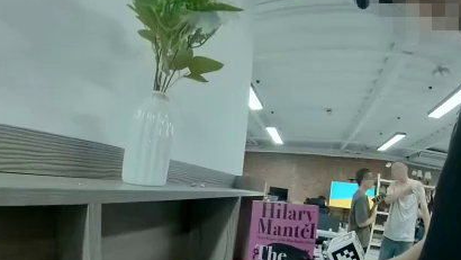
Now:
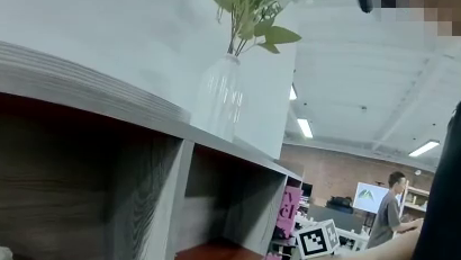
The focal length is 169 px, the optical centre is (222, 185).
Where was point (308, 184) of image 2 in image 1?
[283, 188]
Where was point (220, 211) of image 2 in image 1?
[181, 236]
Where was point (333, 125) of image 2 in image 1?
[301, 130]
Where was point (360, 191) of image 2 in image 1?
[334, 190]
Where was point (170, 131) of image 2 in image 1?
[72, 201]
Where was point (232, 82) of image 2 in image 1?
[157, 121]
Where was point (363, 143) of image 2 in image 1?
[332, 143]
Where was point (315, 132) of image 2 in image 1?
[285, 138]
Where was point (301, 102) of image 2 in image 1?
[268, 111]
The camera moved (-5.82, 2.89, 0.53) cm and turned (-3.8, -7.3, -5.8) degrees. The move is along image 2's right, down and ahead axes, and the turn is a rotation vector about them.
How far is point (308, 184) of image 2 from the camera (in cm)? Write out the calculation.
In image 1: (283, 188)
Lens distortion: too large to triangulate
Estimated depth ≈ 399.7 cm
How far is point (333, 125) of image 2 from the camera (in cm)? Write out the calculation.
In image 1: (301, 130)
Lens distortion: too large to triangulate
Estimated depth ≈ 333.0 cm
